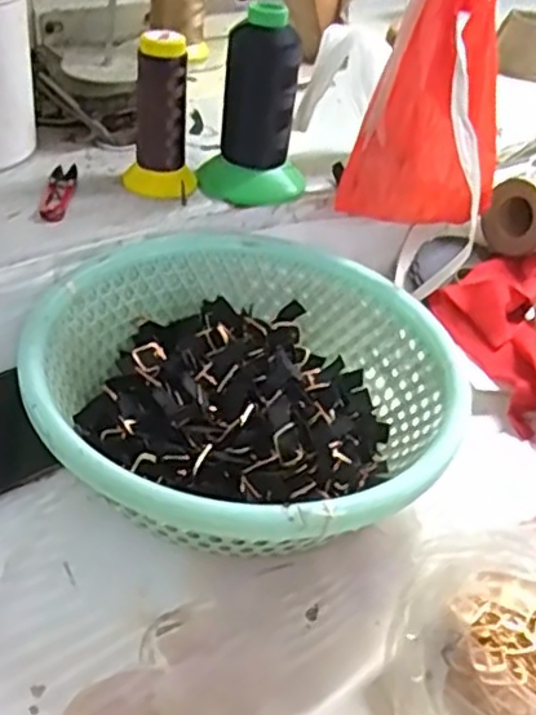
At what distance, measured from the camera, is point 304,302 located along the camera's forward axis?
60.7cm

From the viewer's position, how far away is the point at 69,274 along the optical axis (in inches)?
21.35

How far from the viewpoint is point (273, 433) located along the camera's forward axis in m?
0.446

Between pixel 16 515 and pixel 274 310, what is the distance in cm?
25.4

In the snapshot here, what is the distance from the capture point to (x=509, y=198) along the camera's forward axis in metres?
0.713

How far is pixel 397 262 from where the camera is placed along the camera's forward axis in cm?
74.2

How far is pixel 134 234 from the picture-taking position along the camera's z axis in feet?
1.936

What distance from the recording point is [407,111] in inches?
23.26

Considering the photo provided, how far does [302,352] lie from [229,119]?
20.0 cm

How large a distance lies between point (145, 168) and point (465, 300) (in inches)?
11.34

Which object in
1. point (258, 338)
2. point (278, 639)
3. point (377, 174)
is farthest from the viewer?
point (377, 174)

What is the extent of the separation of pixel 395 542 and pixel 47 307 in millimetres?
271

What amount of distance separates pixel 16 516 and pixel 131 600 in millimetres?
96

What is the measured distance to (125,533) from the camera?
480mm

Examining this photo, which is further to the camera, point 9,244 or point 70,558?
point 9,244

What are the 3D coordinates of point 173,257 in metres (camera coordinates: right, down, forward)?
(-0.071, -0.075, 0.586)

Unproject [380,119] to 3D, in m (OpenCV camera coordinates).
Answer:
(0.084, -0.179, 0.604)

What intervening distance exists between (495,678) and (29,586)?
0.855 feet

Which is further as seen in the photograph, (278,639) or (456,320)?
(456,320)

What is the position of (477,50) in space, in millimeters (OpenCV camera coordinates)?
(146, -214, 567)

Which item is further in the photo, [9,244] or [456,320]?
[456,320]

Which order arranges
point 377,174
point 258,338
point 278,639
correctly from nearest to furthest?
point 278,639, point 258,338, point 377,174

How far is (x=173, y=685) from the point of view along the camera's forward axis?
15.84 inches
